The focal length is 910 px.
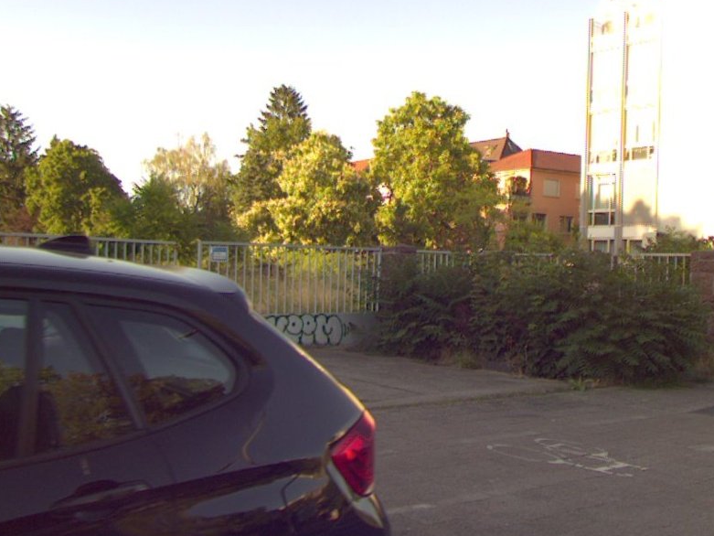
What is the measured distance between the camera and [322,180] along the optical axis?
71640mm

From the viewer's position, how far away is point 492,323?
13114 mm

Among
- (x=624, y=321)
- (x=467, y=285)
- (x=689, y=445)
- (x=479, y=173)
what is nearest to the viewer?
(x=689, y=445)

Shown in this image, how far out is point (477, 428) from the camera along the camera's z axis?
8.18 m

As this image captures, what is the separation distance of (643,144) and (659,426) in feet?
172

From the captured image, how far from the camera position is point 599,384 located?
1127 centimetres

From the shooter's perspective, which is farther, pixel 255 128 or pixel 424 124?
pixel 255 128

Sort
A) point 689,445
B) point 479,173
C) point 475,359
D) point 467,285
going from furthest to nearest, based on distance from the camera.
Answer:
1. point 479,173
2. point 467,285
3. point 475,359
4. point 689,445

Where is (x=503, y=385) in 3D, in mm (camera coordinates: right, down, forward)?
(1752, 1343, 10787)

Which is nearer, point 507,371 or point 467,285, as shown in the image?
point 507,371

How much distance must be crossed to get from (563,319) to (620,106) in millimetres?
45174

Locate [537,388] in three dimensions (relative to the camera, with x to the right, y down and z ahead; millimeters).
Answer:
(2106, 1347, 10541)

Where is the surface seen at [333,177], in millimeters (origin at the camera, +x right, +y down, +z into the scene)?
(-1780, -6638, 70091)

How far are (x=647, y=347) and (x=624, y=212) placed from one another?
144ft

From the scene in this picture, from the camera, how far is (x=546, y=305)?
12062 mm

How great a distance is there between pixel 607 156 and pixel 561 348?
4540cm

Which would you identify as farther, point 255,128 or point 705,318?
point 255,128

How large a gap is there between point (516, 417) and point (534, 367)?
3370mm

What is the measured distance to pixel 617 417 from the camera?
30.0 feet

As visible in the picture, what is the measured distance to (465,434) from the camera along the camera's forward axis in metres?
7.92

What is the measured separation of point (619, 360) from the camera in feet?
38.7

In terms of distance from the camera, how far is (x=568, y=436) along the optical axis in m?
8.02

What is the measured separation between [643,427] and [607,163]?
158ft
